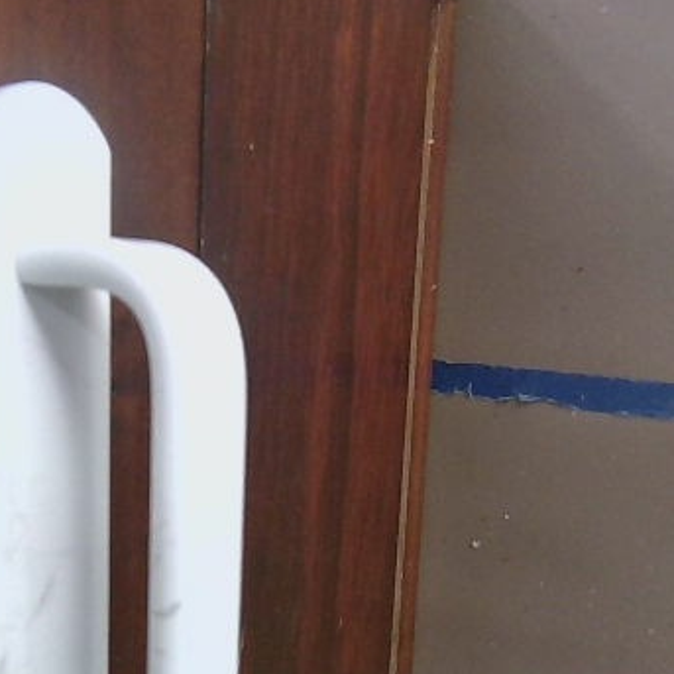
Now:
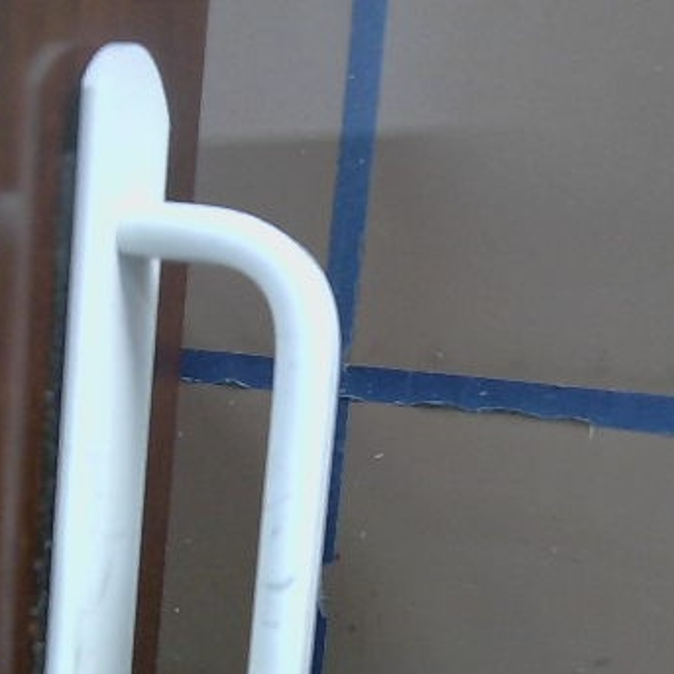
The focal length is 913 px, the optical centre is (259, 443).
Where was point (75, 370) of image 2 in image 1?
moved
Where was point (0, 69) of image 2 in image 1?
moved
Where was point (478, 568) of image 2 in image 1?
out of view
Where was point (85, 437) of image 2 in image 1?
moved
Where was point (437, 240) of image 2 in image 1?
out of view
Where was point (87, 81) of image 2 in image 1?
moved
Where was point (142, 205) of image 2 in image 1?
moved
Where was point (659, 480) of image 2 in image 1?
out of view
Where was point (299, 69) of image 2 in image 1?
out of view
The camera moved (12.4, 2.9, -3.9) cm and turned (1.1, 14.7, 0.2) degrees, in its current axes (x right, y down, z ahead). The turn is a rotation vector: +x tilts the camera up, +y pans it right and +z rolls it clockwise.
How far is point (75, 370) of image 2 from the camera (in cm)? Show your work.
In image 1: it moved, so can't triangulate
Depth: about 11.3 cm
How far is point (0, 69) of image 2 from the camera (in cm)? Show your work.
In image 1: it moved, so can't triangulate
Depth: about 9.5 cm
